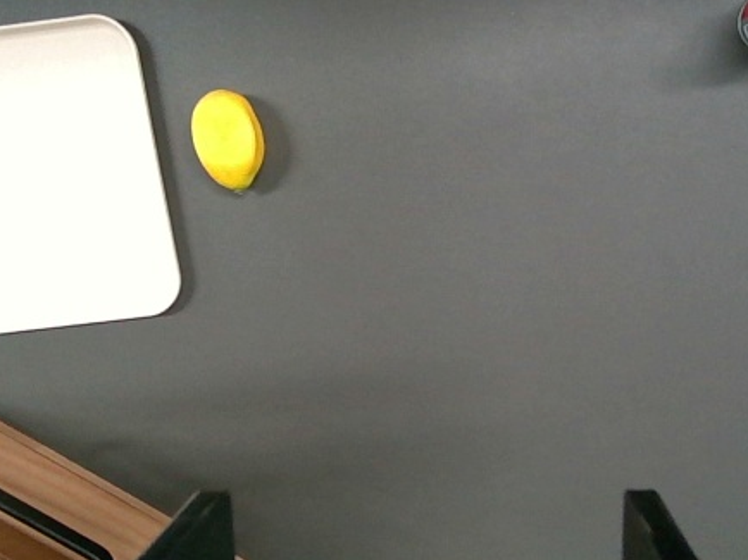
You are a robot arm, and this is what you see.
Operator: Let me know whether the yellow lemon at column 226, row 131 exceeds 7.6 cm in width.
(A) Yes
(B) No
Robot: B
